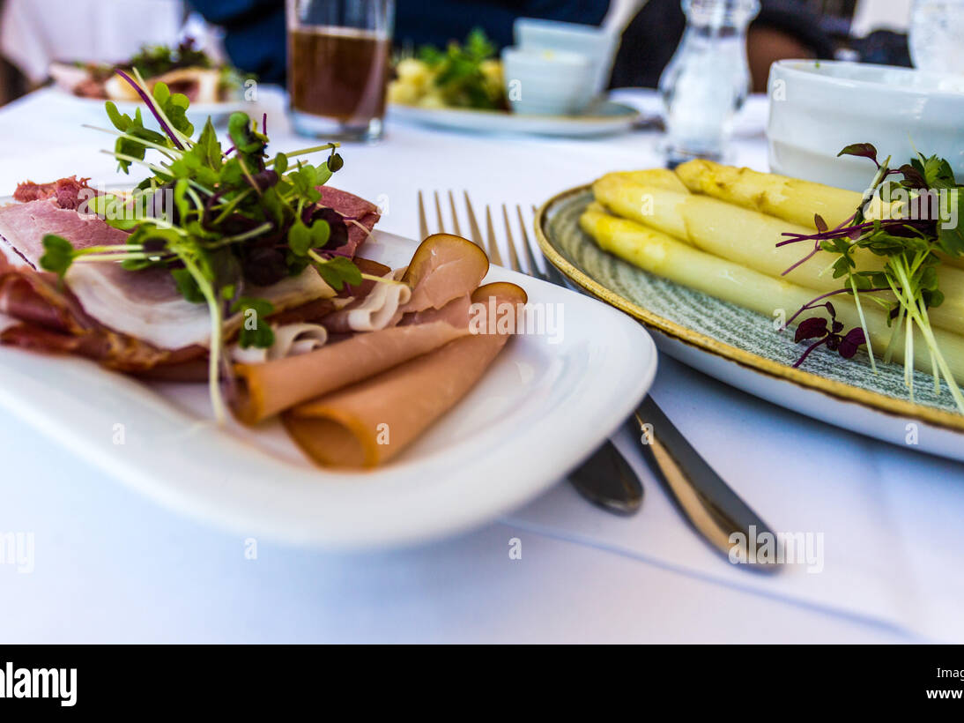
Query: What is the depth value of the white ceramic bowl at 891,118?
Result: I'd estimate 0.401 m.
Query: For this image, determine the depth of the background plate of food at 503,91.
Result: Roughly 0.868 m.
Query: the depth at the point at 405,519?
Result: That's 0.220 m.
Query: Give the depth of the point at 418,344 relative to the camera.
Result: Looks like 0.300 m.
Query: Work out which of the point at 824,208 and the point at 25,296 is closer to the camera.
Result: The point at 25,296, by the look of it.
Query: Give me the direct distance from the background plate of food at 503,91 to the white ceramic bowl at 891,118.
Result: I get 0.524 m.
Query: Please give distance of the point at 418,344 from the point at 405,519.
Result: ~0.091 m
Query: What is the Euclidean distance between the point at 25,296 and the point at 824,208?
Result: It comes to 0.310 m.
